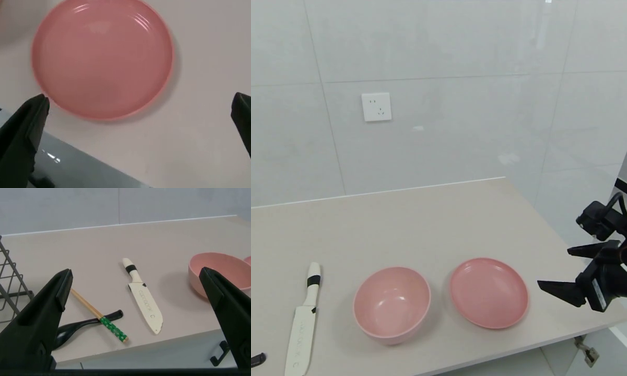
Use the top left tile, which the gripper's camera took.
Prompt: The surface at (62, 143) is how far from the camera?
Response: approximately 285 mm

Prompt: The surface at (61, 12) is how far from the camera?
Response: approximately 312 mm

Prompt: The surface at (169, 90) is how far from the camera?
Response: approximately 301 mm

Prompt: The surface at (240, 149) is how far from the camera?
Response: approximately 283 mm

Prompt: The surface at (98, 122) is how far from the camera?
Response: approximately 288 mm

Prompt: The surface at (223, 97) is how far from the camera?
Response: approximately 301 mm

